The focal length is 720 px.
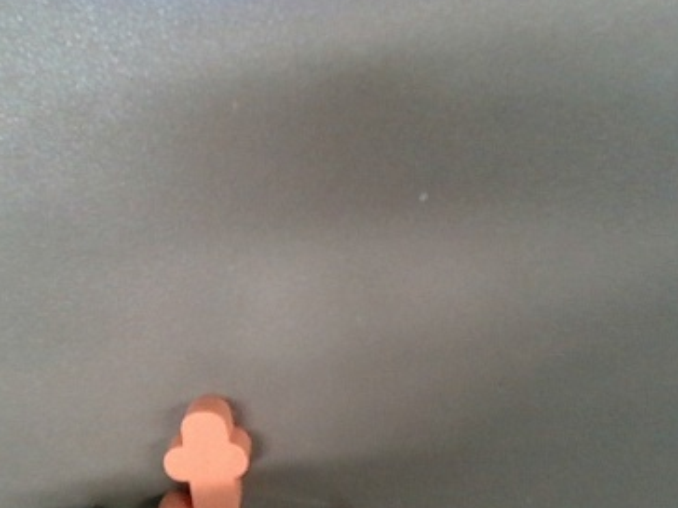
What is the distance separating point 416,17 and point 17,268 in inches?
3.51

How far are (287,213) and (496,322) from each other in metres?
0.046

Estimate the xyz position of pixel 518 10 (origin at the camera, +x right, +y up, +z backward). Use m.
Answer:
(0.031, 0.043, -0.132)

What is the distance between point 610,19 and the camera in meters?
0.133

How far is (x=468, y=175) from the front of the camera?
5.43 inches

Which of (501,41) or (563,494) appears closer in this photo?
(501,41)

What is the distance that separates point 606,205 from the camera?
0.461ft

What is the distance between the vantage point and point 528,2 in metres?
0.132

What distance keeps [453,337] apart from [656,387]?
1.67 inches

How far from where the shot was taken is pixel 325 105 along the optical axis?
134 millimetres

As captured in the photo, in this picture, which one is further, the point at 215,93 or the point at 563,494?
the point at 563,494

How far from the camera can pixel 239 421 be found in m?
0.147

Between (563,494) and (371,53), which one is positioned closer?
(371,53)

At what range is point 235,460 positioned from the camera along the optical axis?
0.455 ft

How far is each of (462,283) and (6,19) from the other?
9.8 cm

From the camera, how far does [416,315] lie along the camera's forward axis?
14.3 centimetres

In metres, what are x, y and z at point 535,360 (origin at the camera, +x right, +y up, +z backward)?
(0.039, -0.021, -0.146)

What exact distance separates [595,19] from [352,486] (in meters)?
0.101

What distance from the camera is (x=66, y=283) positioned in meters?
0.139

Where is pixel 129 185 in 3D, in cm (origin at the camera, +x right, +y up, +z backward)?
(-4.0, 1.3, -13.5)
